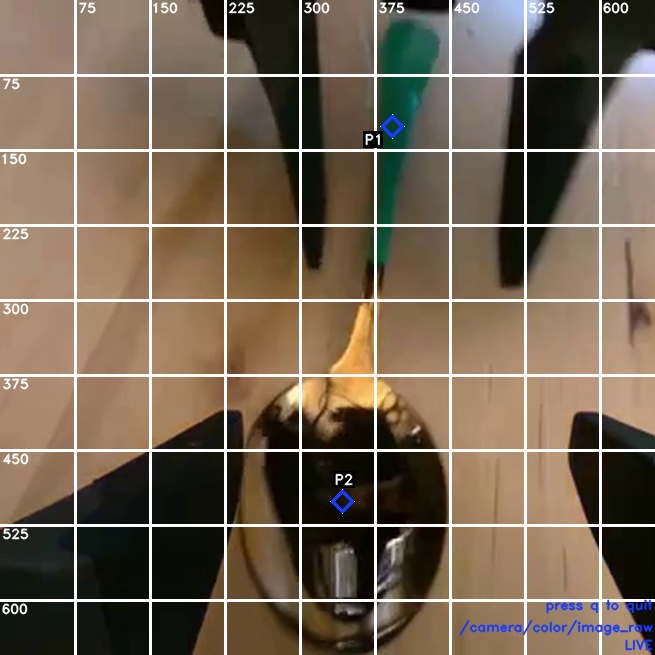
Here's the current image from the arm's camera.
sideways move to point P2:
Left 0.9 cm
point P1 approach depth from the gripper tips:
9.2 cm
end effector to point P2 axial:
0.8 cm
